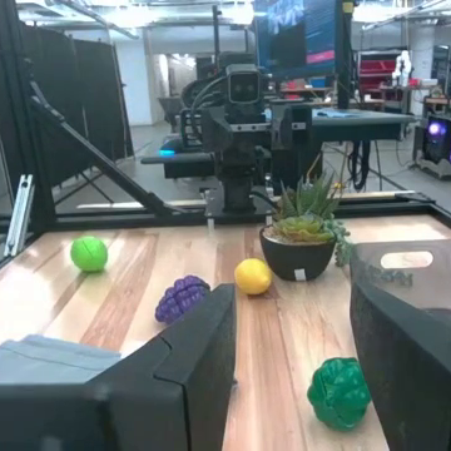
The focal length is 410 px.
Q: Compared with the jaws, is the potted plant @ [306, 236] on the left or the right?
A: Looks like right.
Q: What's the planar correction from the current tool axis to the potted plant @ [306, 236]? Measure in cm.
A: In the end effector's frame, pointing the fingers straight at the potted plant @ [306, 236] calls for a shift of 5.1 cm right and 13.0 cm down.
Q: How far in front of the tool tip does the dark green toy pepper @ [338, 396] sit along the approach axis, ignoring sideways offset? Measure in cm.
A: It's 13.2 cm.
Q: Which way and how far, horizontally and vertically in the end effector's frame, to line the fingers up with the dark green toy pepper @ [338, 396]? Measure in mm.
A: Move the gripper 48 mm right and 157 mm down.
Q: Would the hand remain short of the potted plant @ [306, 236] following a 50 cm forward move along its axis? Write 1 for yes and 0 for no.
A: 0
